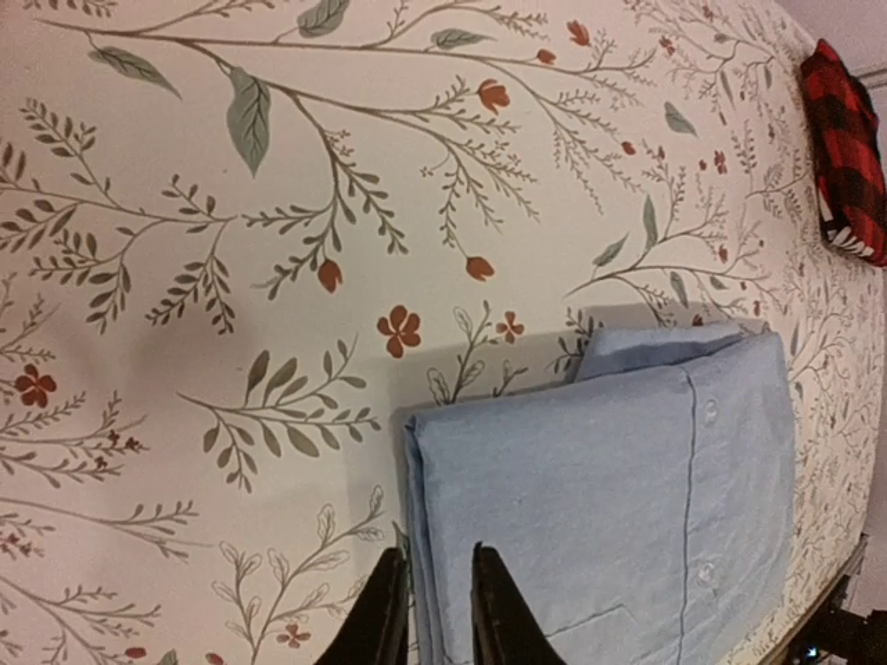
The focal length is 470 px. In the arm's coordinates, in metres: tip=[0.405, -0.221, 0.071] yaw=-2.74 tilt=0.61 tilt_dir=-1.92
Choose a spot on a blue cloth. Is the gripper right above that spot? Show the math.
Blue cloth: at (629, 491)
Spot straight below the gripper: (353, 473)
Offset right in the image ≈ 0.104 m
Offset up in the image ≈ -0.016 m
Image right, in the arm's axes = (cos(yaw), sin(yaw)) = (cos(-2.74), sin(-2.74)) = (-0.920, -0.391)
Image up, in the arm's axes = (-sin(yaw), cos(yaw)) = (0.391, -0.920)
Move = offset right · image right + offset up · image up = 0.104 · (-0.920, -0.391) + (-0.016) · (0.391, -0.920) = (-0.102, -0.026) m
New position = tip + move = (0.405, -0.221) + (-0.102, -0.026) = (0.303, -0.247) m
Length of the move = √((-0.102)² + (-0.026)²) = 0.105 m
Lined up (within 0.02 m)? 0.105 ≥ 0.02, so no
